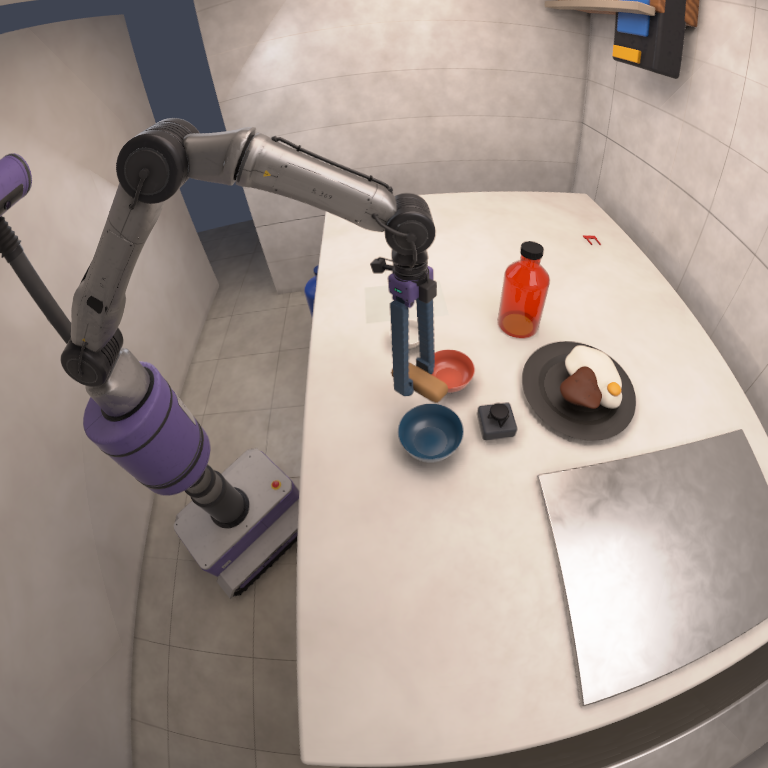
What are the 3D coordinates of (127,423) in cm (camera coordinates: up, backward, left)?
(-10.4, -86.4, 67.6)

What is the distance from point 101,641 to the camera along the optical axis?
3.706 feet

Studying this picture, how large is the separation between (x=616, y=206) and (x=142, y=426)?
2.405 m

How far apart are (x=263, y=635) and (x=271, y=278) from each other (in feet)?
8.405

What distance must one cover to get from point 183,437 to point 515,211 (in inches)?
68.44

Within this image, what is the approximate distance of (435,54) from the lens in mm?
1560

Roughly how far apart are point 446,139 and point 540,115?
2.037 ft

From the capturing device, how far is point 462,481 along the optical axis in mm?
901

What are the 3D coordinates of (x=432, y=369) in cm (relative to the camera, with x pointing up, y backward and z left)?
(3.6, -95.2, -12.0)

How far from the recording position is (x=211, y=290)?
2.875 m

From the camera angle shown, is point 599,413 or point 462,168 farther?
point 462,168

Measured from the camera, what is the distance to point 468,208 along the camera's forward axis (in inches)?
68.79

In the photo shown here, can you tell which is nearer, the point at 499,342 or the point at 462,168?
the point at 499,342

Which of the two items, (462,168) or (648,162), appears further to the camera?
(462,168)

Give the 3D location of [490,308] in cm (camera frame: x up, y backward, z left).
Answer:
(25.8, -127.2, -36.3)

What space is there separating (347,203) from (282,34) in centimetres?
185.4

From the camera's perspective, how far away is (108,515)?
1.441 m

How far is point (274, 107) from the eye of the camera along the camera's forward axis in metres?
1.751

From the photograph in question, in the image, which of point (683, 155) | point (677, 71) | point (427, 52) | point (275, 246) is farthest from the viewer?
point (275, 246)

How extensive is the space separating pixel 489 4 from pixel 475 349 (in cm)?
194.4

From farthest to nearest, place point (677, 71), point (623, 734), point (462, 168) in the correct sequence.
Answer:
point (462, 168) → point (677, 71) → point (623, 734)

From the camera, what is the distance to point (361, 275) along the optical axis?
145.0 centimetres

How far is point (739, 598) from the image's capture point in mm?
566
